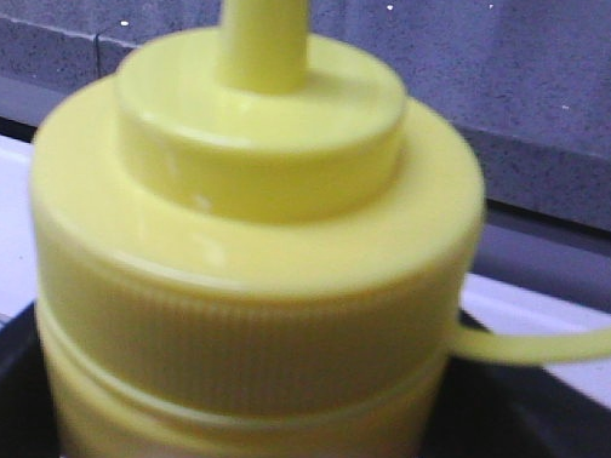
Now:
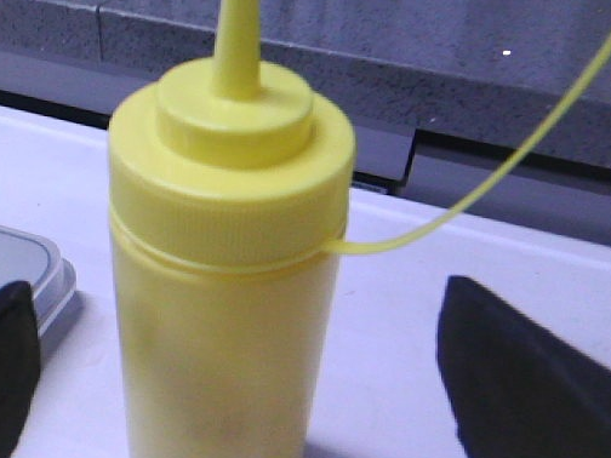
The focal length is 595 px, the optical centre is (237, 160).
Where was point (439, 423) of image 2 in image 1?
out of view
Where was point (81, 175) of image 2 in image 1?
hidden
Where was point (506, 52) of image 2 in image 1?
[565, 107]
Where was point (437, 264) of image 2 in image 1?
hidden
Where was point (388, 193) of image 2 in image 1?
hidden
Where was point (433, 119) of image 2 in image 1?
hidden
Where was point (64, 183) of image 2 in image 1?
hidden
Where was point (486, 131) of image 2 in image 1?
[542, 201]
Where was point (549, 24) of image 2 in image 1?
[608, 70]
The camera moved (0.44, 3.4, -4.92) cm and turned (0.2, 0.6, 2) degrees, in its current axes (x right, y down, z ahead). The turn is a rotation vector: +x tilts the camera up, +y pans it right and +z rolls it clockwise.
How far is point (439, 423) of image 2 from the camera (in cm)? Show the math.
Same point in image 1: out of view, so can't triangulate
Depth ≈ 26.6 cm
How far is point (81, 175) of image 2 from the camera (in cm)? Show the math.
Same point in image 1: hidden, so can't triangulate
Depth ≈ 41.3 cm
